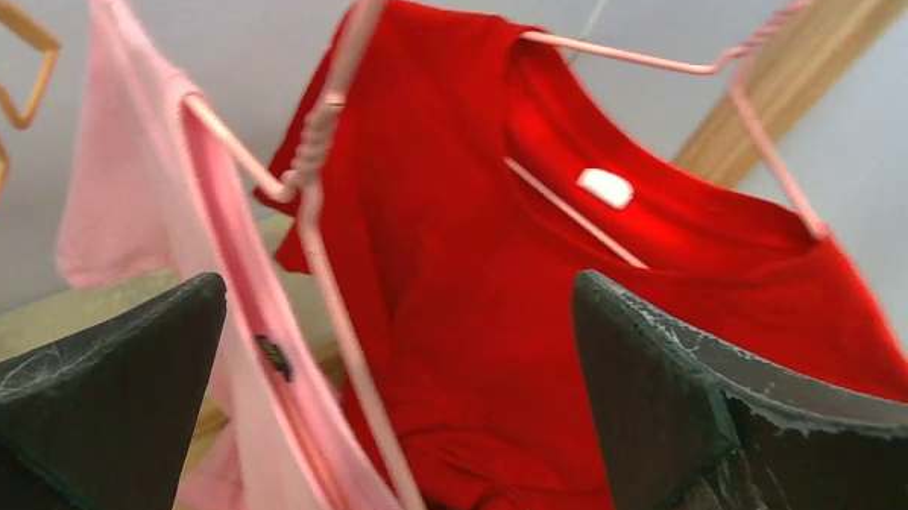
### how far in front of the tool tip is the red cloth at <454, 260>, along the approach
15cm

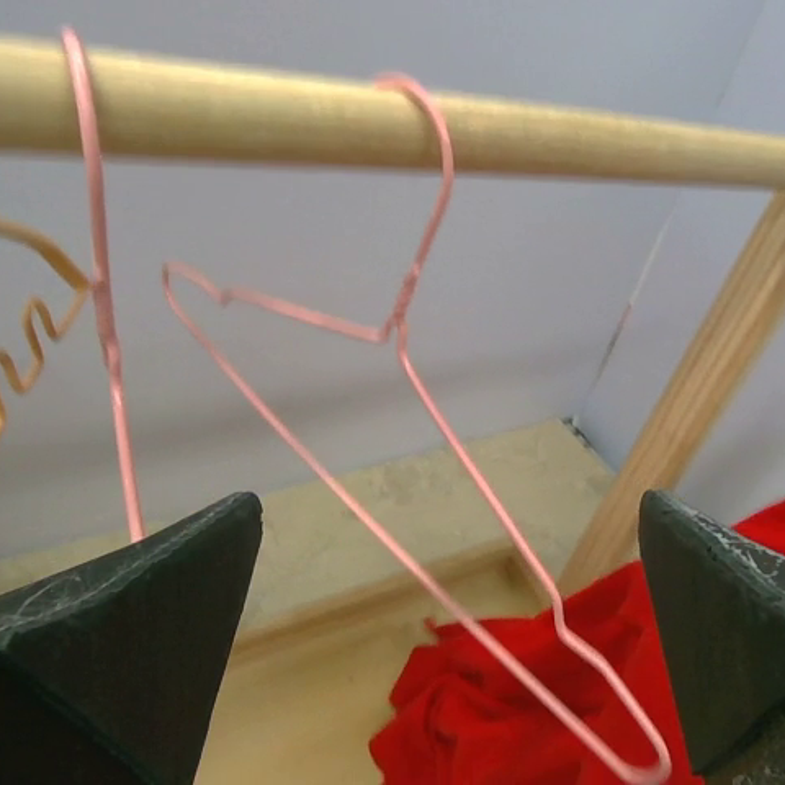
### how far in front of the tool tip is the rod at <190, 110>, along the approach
10cm

